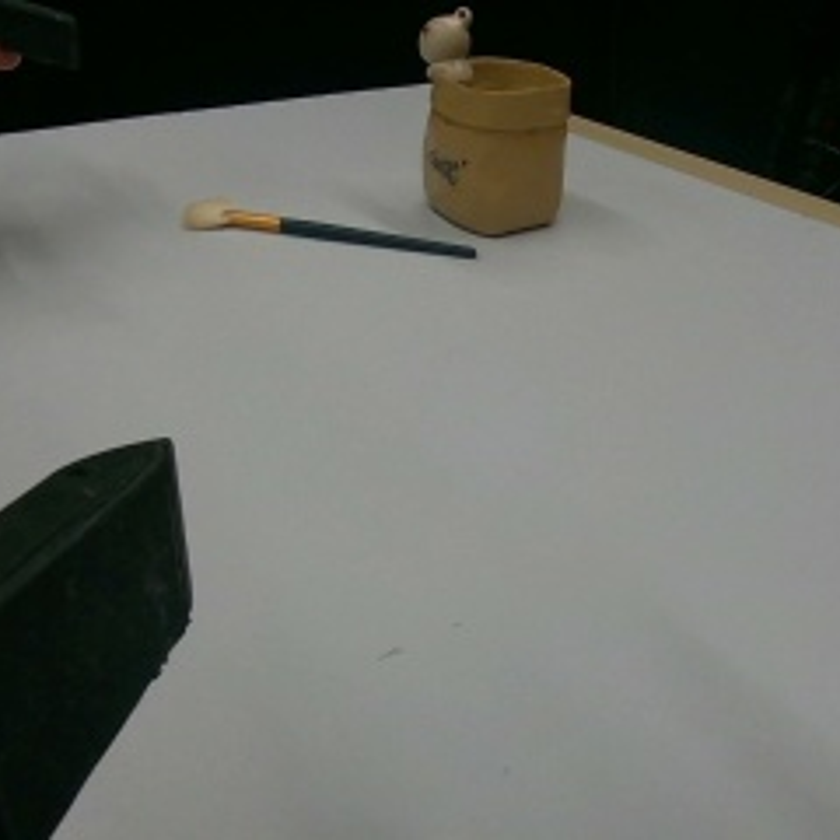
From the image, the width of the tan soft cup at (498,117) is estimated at 7.6 centimeters.
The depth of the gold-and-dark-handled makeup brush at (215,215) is 41.2 centimeters.
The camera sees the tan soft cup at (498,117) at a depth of 37.8 centimeters.
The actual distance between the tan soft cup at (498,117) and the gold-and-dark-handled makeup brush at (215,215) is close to 16.2 centimeters.
